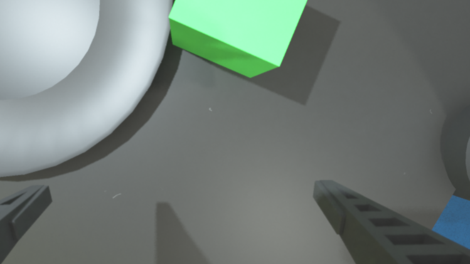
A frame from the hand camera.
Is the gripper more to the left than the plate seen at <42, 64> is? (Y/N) N
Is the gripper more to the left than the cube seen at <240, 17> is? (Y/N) Y
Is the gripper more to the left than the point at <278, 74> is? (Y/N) Y
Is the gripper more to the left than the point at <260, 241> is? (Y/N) Y
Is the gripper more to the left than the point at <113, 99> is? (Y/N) N
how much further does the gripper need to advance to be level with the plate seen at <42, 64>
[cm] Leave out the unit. 9.1
